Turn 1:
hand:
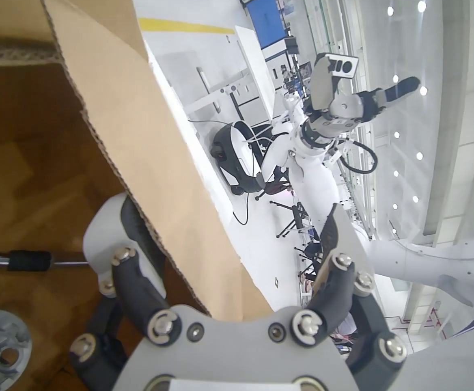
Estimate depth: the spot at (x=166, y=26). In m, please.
1.64 m
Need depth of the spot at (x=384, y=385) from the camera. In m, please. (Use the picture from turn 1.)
0.06 m
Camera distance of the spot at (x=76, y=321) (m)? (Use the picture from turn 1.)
0.20 m
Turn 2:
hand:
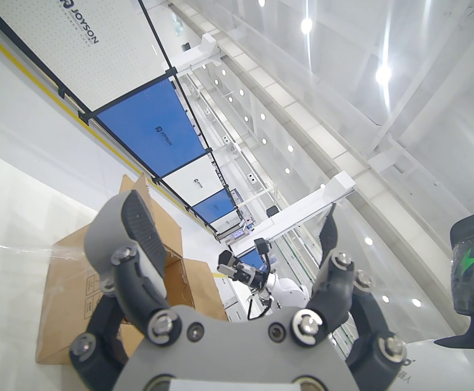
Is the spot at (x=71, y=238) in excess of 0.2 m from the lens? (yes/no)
yes
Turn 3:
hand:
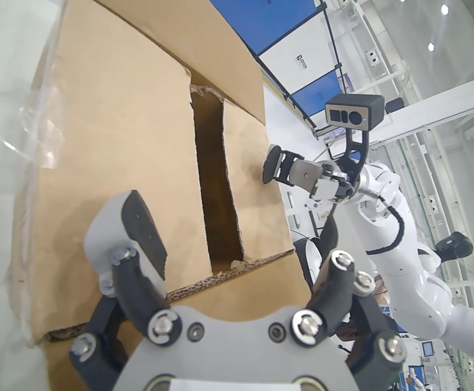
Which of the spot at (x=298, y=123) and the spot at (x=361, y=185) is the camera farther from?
the spot at (x=298, y=123)
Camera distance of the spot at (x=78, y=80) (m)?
0.12 m
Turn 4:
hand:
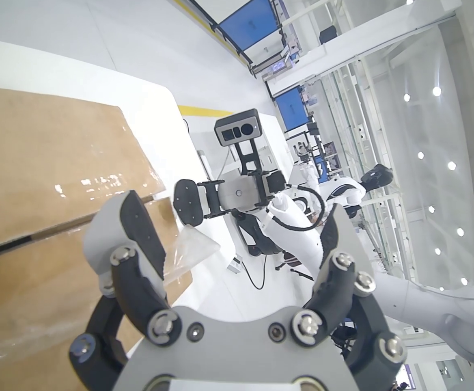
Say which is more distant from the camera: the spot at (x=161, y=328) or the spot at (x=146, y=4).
the spot at (x=146, y=4)
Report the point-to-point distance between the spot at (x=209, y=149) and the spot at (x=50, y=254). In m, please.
1.94 m
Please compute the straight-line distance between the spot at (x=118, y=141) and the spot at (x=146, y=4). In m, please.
2.43 m
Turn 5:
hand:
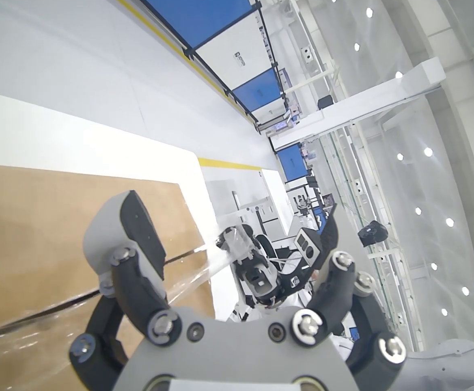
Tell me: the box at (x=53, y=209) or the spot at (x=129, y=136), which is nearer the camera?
the box at (x=53, y=209)
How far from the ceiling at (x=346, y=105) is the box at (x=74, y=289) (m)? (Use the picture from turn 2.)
7.49 m
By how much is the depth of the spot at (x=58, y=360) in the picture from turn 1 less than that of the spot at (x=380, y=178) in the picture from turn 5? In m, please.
6.04 m
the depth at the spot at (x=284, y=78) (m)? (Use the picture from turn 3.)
3.40 m
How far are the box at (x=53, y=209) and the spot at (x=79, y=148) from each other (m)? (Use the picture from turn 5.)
0.26 m
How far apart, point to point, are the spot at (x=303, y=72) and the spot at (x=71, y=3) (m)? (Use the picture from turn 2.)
6.71 m
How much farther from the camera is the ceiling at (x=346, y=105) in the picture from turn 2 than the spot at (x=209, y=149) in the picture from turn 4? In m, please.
4.06 m
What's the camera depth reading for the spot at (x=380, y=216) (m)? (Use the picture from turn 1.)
6.26 m
